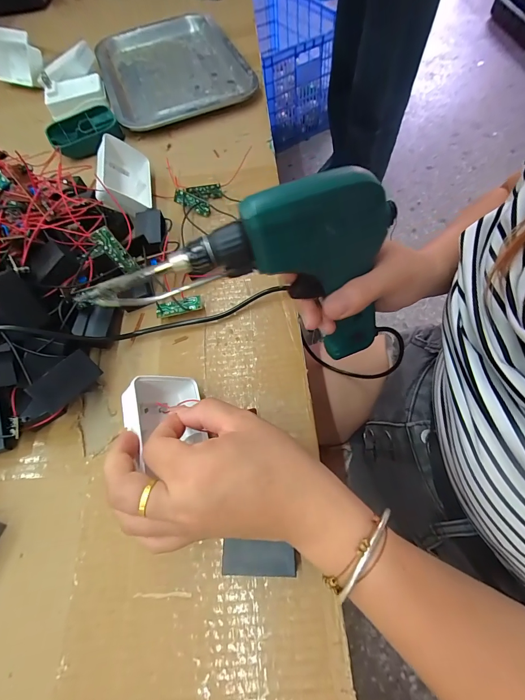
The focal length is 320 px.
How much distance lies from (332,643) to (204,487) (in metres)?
0.138

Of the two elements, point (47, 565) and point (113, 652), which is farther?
point (47, 565)

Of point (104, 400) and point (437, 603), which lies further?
point (104, 400)

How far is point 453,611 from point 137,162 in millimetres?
499

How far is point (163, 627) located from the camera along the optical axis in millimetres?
216

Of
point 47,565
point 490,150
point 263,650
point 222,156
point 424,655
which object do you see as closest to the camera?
point 424,655

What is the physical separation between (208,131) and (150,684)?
0.548 meters

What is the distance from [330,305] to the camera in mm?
216

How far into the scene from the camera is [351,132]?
3.689 ft

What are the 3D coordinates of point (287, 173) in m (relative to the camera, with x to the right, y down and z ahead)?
(0.128, -0.895, 1.564)

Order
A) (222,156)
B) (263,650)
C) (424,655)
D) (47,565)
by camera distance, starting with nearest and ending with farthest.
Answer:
(424,655) < (263,650) < (47,565) < (222,156)

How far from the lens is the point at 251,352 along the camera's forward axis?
0.289 metres

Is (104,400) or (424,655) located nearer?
(424,655)

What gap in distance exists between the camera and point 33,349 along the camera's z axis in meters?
0.261

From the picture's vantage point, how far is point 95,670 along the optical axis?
0.210 meters

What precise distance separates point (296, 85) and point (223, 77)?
1370 millimetres

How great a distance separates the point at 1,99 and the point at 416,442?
0.817 m

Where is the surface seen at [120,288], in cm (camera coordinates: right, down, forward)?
(-8.2, -3.6, 18.2)

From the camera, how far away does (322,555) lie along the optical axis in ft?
0.600

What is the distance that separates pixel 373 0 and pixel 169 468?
4.157 feet

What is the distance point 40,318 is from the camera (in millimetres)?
266

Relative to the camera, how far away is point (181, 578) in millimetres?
226

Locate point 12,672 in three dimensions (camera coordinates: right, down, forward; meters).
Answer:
(-0.161, 0.206, 0.215)
